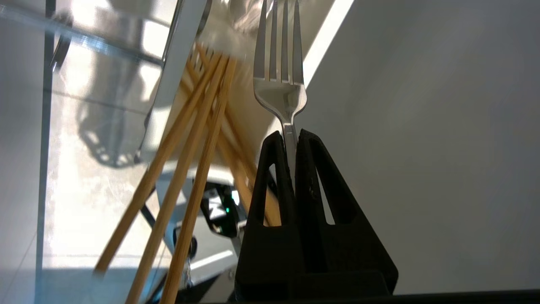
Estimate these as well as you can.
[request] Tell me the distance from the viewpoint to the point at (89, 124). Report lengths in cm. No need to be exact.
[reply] about 72 cm
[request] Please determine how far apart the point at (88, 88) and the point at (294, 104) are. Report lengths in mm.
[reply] about 714 mm
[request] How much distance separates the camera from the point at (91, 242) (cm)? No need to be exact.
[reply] about 95 cm
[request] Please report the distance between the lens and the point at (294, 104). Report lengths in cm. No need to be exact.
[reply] about 14 cm
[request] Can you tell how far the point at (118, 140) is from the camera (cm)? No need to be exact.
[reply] about 77 cm
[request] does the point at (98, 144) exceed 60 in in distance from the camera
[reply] no
